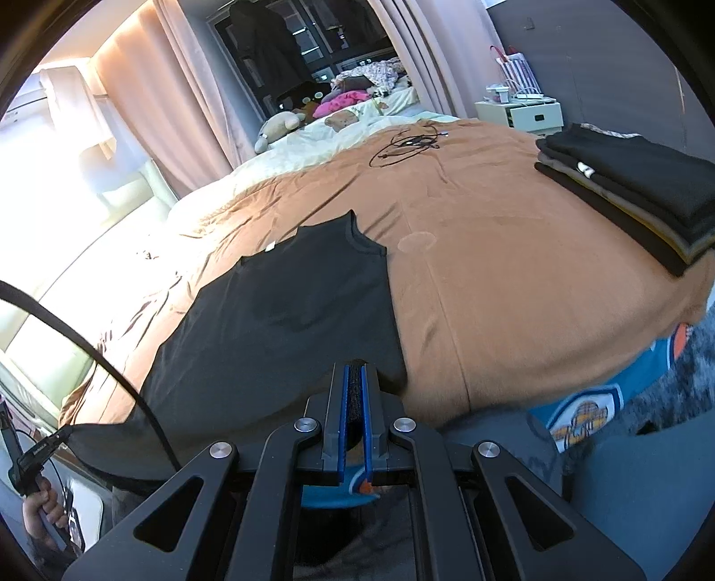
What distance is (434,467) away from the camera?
61 mm

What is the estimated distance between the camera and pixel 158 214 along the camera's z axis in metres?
1.106

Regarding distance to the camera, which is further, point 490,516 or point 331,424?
point 331,424

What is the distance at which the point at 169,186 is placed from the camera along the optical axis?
3.828 ft

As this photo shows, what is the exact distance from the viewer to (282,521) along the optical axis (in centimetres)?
4.4

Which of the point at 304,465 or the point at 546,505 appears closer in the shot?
the point at 546,505

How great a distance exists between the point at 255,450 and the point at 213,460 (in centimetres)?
1.4

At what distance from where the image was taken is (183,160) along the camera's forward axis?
1.123m

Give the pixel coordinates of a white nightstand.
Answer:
(523, 114)

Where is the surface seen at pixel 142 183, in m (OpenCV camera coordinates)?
(-1.090, -0.600, 1.024)

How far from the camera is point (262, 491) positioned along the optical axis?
0.052 meters

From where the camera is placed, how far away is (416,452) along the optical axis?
6.8 centimetres

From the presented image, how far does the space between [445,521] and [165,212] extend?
1.563 metres

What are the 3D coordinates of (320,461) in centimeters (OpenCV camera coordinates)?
(-1.0, 4.5, 6.9)

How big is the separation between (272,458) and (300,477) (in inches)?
0.40

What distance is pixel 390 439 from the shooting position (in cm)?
7.7

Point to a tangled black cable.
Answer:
[411, 143]

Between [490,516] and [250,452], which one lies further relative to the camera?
[250,452]

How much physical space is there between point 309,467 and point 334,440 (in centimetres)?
1.2
